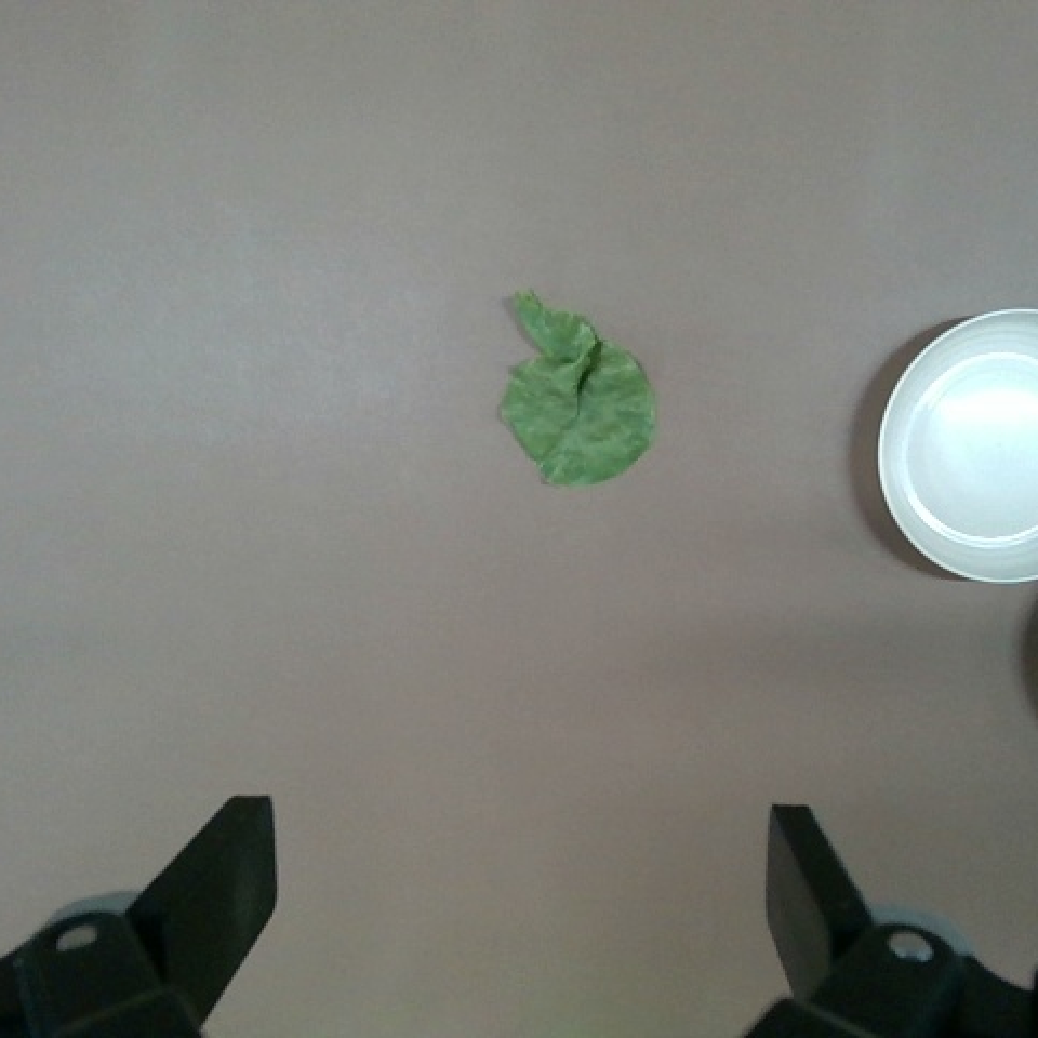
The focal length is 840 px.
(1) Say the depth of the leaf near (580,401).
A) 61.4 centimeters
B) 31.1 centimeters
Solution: A
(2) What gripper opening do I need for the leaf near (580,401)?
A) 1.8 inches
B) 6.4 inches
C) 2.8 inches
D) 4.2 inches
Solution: D
